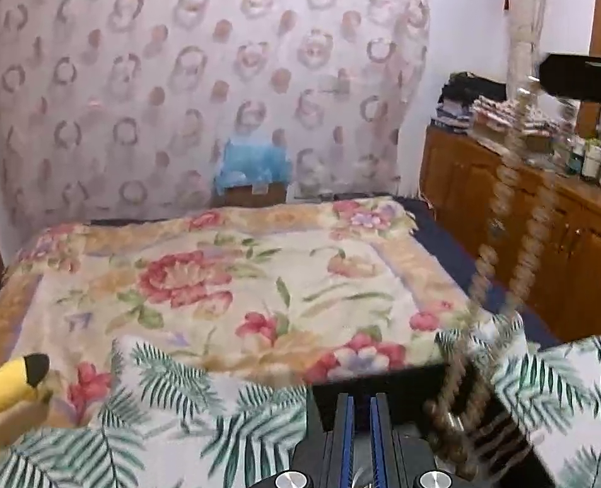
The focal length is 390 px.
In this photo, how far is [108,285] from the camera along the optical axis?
981mm

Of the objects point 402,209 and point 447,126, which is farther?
point 447,126

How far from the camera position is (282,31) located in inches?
68.70

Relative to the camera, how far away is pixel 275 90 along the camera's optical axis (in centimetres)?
188.2

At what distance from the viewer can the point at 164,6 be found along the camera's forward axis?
1.54 m

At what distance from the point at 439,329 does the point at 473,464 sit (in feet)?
2.09

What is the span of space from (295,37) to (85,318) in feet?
5.24

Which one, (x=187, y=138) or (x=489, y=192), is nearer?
(x=489, y=192)

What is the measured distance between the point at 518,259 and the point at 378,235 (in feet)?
2.32

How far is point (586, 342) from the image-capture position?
355mm

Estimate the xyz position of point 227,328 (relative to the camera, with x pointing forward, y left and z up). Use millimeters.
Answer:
(819, 161, -177)

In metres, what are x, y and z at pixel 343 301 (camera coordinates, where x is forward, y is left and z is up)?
(0.918, -0.102, -0.136)

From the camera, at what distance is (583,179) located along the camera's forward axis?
138.9cm

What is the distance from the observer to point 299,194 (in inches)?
83.20

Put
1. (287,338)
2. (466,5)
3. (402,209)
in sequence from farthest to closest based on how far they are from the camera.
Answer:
(466,5) → (402,209) → (287,338)

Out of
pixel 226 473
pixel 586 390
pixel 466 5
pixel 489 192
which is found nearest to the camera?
pixel 226 473

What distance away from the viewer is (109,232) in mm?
1218

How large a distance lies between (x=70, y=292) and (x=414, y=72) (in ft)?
6.28

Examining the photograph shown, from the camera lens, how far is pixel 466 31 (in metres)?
1.86

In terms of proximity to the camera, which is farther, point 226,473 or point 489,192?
point 489,192

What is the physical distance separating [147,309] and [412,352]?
2.028 feet

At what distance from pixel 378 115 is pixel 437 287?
1.31 metres

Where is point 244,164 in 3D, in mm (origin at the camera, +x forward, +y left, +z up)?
(1936, 289, 404)
